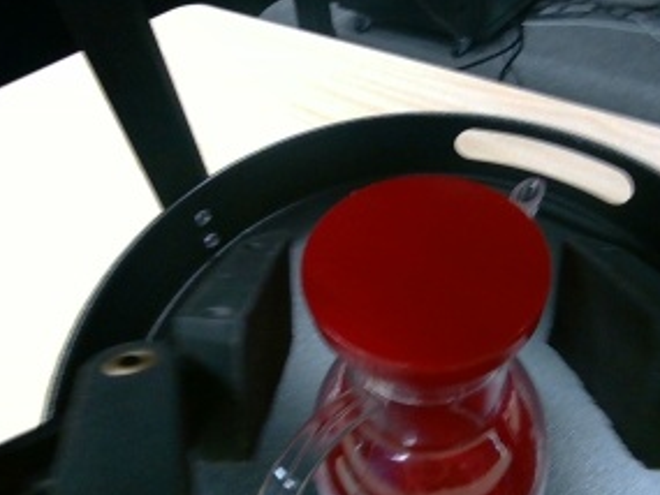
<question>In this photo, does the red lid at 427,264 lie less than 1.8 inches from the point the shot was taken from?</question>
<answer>no</answer>
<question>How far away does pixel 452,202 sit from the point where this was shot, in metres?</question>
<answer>approx. 0.087 metres</answer>
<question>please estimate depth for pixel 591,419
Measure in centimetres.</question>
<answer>approx. 17.6 centimetres</answer>
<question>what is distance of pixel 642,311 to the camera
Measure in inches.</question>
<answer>approx. 2.8 inches</answer>
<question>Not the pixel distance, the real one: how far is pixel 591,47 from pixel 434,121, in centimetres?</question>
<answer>approx. 167.9 centimetres</answer>
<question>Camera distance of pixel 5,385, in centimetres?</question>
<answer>approx. 22.8 centimetres</answer>
